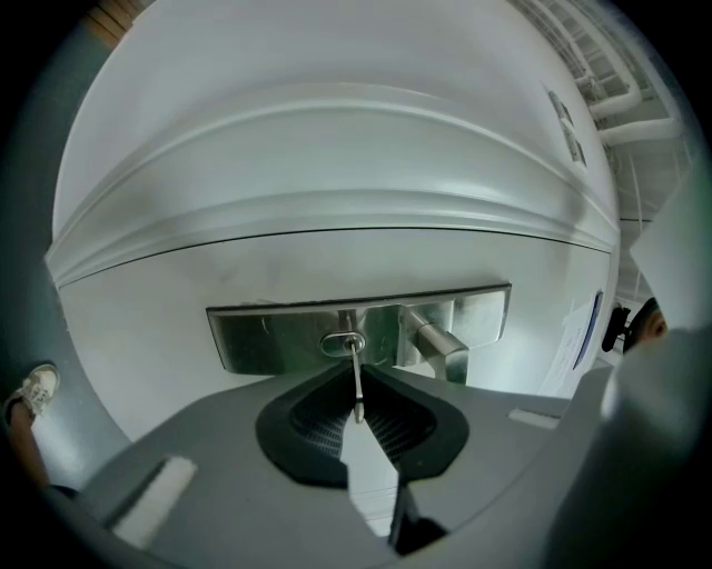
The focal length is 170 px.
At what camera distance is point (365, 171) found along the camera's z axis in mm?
121

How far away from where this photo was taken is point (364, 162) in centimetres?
12.0

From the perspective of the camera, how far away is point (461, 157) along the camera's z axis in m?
0.12

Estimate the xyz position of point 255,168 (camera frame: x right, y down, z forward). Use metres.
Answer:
(-0.079, -0.091, 0.109)

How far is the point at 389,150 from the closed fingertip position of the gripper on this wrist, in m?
0.17

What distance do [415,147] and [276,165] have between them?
119 mm

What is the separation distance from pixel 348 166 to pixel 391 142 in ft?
0.14

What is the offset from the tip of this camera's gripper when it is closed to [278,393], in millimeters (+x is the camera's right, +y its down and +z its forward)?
(-40, -6, -50)

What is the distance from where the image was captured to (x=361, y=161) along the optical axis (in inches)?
4.70

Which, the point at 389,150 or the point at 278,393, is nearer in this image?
the point at 278,393

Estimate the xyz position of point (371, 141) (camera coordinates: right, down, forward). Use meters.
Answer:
(0.014, -0.117, 0.116)

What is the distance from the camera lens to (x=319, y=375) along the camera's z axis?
8.0 cm

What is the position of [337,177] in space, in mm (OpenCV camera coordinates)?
(-13, -82, 120)

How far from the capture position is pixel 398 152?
0.394 ft

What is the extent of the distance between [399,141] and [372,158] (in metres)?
0.03

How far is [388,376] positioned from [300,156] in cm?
16.4

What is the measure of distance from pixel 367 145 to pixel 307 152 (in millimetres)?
50

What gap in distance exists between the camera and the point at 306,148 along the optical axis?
0.11 meters

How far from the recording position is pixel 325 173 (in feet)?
0.39

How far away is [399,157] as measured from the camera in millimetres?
121

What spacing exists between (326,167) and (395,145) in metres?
0.06
